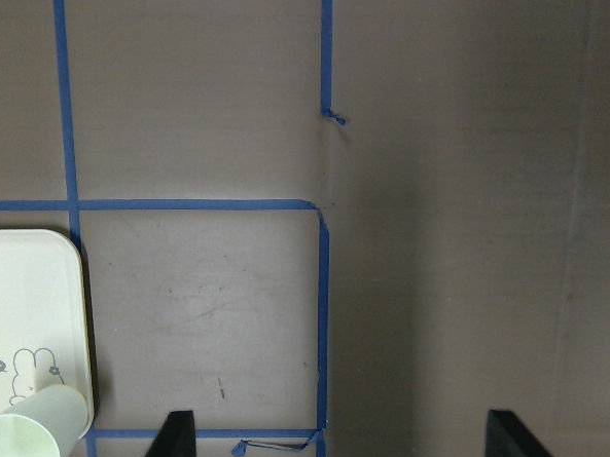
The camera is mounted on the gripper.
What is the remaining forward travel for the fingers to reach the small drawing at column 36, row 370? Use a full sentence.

The approach depth from the fingertips to the small drawing at column 36, row 370 is about 31.0 cm.

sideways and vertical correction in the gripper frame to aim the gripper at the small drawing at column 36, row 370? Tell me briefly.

It's 29.0 cm left and 10.2 cm down.

